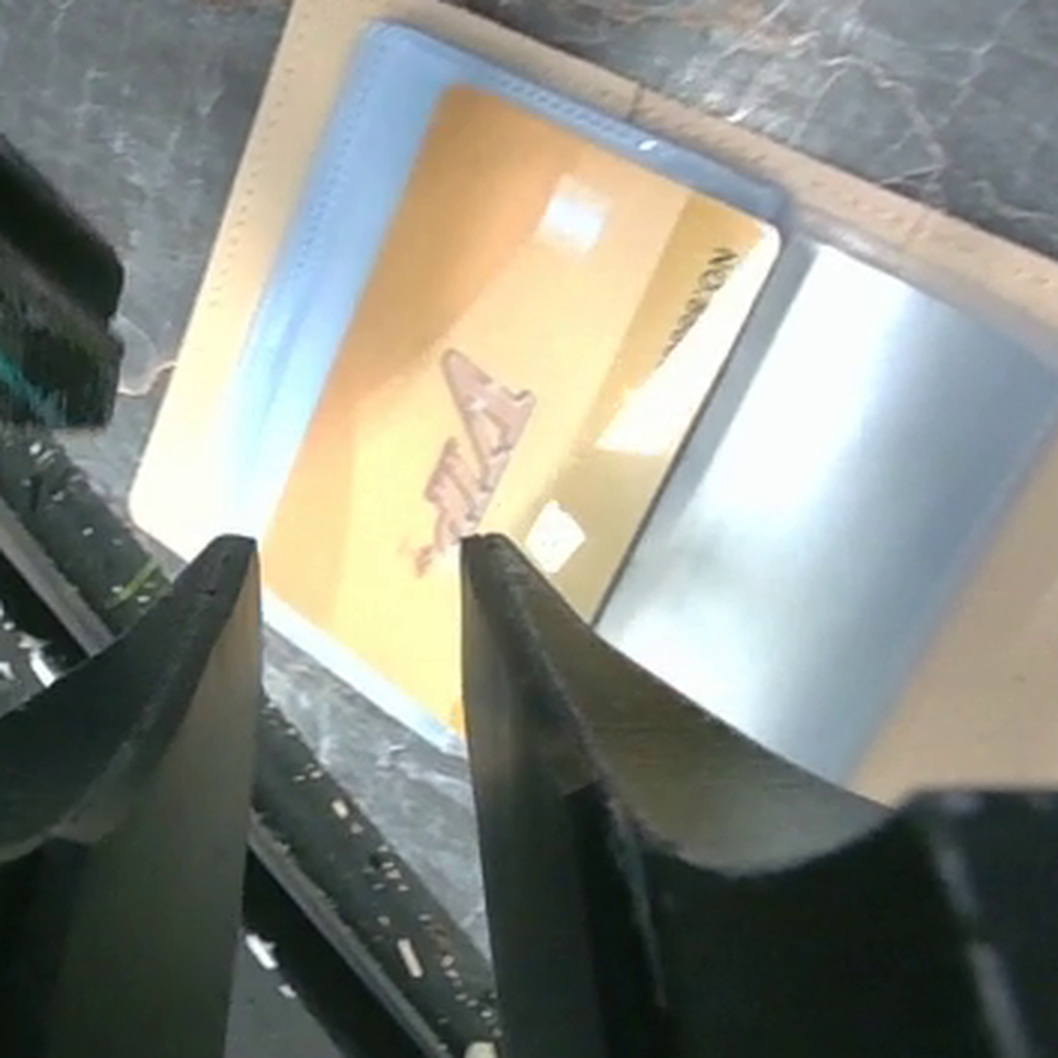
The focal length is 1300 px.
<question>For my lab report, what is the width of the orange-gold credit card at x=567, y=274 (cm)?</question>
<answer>About 5.3 centimeters.</answer>
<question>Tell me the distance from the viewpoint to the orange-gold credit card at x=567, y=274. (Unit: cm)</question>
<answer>17.8 centimeters from the camera.</answer>
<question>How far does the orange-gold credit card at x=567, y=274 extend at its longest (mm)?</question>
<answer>85 millimeters, roughly.</answer>
